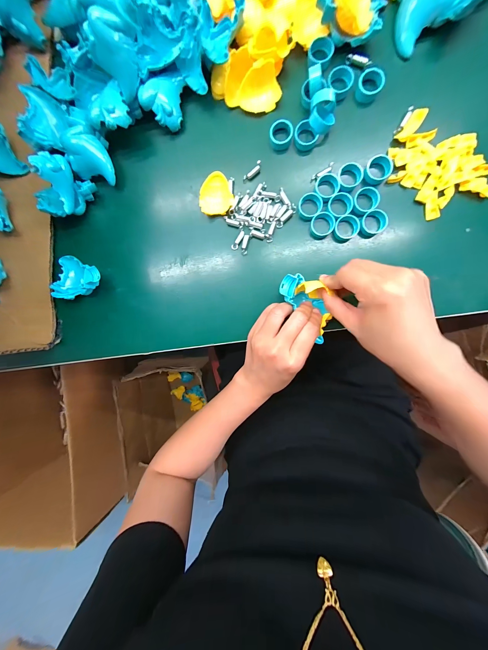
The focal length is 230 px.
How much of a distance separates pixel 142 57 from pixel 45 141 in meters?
0.147

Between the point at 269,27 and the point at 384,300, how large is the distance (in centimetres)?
29.5

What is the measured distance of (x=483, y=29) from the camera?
23.6 centimetres

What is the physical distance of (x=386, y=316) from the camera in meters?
0.179

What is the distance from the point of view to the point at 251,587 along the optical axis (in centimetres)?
20.4

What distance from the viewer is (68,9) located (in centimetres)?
25.6

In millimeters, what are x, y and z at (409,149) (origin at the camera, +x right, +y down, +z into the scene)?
(178, -189, 244)

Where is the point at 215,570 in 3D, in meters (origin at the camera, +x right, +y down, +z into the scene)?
(-0.025, 0.221, 0.204)

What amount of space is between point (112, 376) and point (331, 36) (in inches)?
35.37

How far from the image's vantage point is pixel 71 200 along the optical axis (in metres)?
0.278

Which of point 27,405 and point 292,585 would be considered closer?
point 292,585

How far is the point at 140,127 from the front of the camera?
28.3 centimetres

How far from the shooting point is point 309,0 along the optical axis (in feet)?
0.769

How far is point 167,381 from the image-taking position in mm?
990

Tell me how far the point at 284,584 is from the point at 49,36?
2.173 ft

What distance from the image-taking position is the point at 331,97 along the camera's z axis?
0.238 meters

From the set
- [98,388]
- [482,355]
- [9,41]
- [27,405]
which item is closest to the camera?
[9,41]

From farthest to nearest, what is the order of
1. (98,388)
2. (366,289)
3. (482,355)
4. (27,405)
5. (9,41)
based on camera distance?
(27,405) > (98,388) > (482,355) > (9,41) > (366,289)

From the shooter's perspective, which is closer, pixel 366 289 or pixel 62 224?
pixel 366 289

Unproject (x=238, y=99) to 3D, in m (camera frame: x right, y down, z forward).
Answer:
(-0.006, -0.256, 0.258)

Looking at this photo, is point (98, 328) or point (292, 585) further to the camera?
point (98, 328)

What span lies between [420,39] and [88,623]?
2.098 ft

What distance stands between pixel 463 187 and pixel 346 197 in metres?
0.121
